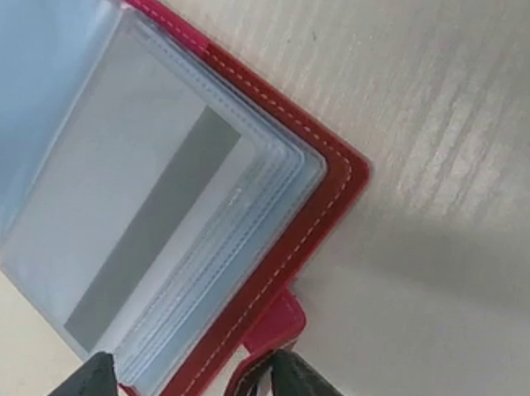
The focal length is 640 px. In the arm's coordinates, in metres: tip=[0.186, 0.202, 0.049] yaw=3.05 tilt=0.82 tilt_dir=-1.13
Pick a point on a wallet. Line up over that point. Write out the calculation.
Wallet: pixel (152, 193)
Going straight down, the gripper lands at: (257, 333)
Gap right in the image ≈ -0.033 m
Gap up in the image ≈ 0.038 m
Image right, in the arm's axes = (cos(yaw), sin(yaw)) = (cos(3.05), sin(3.05)) = (-0.996, 0.091)
Image up, in the arm's axes = (-sin(yaw), cos(yaw)) = (-0.091, -0.996)
Move = gap right × image right + gap up × image up = -0.033 × (-0.996, 0.091) + 0.038 × (-0.091, -0.996) = (0.029, -0.041) m
Goal = tip + move = (0.186, 0.202) + (0.029, -0.041) = (0.215, 0.161) m
Distance to move = √(0.029² + (-0.041)²) = 0.050 m
Lined up to begin with (within 0.02 m)? 0.050 ≥ 0.02, so no
